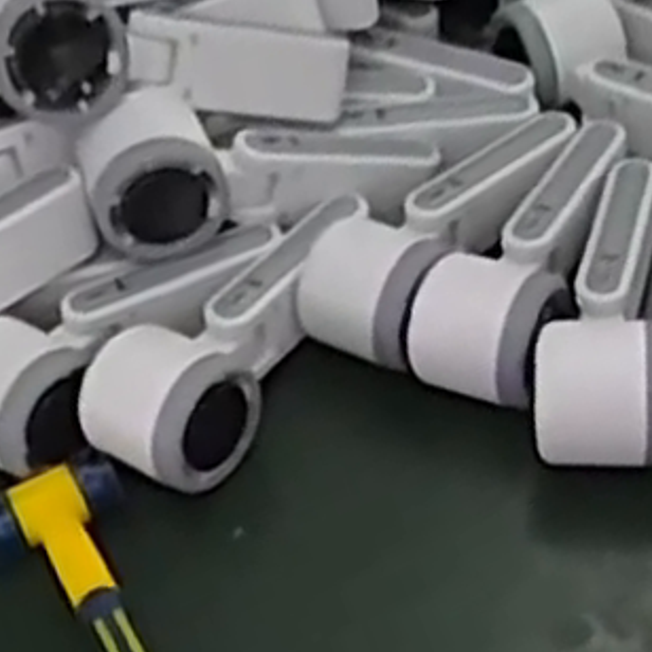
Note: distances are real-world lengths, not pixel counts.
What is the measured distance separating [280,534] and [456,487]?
7.8 cm

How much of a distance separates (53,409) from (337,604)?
140 millimetres

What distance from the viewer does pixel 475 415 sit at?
625 millimetres

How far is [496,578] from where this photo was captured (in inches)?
22.80

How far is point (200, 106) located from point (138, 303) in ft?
0.327

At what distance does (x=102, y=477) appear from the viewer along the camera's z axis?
2.011ft

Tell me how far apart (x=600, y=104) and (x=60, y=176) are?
265mm

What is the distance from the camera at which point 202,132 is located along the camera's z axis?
67.3cm

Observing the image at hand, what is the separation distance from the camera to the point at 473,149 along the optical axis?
2.326ft

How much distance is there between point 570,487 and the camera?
599 millimetres

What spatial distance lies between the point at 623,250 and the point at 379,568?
17.0cm

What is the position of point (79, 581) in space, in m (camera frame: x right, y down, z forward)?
(-0.095, 0.099, 0.578)

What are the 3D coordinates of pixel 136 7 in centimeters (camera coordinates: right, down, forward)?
(-8.3, -14.0, 66.8)

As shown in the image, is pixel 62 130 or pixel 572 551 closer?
pixel 572 551

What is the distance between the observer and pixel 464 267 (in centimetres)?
62.2

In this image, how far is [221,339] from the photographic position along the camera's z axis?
626mm

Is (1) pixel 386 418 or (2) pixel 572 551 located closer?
(2) pixel 572 551

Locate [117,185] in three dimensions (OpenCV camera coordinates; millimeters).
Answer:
(-87, -59, 632)

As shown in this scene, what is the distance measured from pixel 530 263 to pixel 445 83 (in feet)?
0.491

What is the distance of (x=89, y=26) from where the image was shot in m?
0.637
